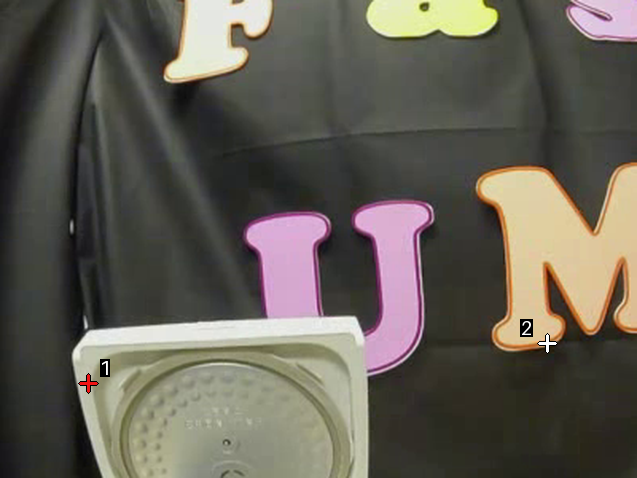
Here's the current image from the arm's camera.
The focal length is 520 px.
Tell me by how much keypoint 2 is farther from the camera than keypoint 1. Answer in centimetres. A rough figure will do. 32
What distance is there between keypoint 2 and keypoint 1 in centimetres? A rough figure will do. 60
